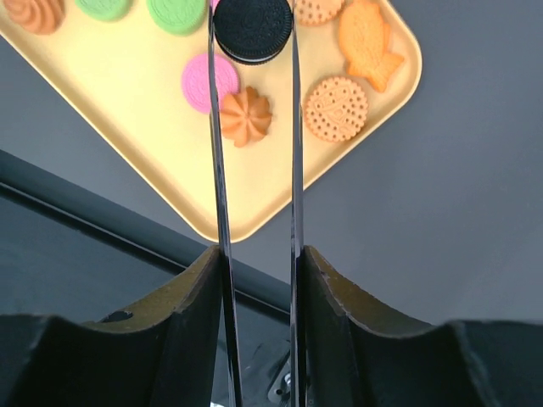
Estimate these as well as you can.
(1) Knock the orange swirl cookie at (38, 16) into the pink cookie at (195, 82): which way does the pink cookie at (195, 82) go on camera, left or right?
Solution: right
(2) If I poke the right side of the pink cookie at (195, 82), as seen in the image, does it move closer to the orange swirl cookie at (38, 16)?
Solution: yes
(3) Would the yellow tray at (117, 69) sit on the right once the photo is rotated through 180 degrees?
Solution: yes
